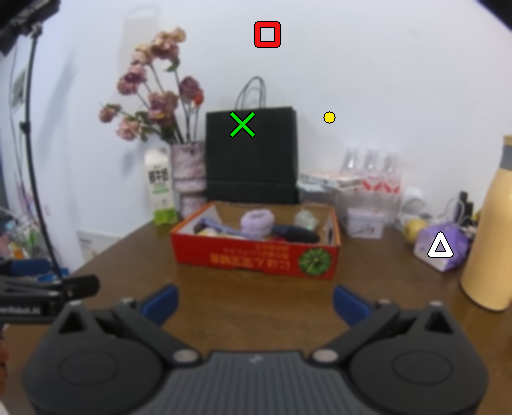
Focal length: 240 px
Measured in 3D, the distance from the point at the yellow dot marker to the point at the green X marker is 25.7 cm.
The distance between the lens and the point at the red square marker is 55.2 cm.
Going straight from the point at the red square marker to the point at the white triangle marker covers 75.4 cm.
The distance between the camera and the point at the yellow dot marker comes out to 61.8 cm.
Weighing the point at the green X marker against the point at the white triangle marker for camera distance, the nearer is the point at the white triangle marker.
